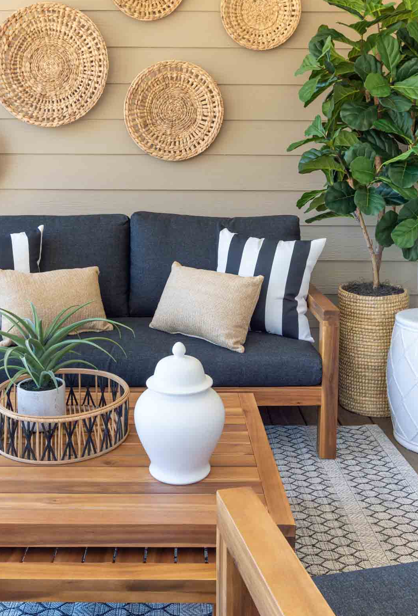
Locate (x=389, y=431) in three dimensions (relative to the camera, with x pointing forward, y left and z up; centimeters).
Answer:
(294, -81, -56)

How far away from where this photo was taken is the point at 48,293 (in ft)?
8.68

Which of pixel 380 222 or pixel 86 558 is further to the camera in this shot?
pixel 380 222

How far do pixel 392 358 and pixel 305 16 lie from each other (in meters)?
1.80

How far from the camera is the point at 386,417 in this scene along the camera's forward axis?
121 inches

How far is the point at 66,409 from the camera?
1972 mm

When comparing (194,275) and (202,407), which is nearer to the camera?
(202,407)

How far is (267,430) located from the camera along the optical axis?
116 inches

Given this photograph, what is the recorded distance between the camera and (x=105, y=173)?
336cm

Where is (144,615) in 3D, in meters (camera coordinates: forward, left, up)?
(1.76, 0.17, -0.82)

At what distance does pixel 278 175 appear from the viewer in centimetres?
339

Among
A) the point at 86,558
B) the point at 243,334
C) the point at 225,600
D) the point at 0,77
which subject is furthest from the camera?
the point at 0,77

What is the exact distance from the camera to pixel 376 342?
2.96 m

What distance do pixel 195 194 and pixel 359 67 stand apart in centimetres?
108

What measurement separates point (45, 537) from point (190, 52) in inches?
102

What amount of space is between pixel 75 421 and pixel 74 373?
32 cm

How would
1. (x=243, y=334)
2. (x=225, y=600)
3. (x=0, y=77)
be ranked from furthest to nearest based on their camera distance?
(x=0, y=77), (x=243, y=334), (x=225, y=600)

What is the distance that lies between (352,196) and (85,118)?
56.5 inches

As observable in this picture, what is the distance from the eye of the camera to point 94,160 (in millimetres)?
3338

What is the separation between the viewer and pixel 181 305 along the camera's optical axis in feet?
8.81

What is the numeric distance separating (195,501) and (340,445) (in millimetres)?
1379

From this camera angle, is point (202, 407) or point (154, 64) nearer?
point (202, 407)

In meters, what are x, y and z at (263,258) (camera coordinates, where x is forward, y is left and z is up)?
(2.78, -0.24, 0.22)
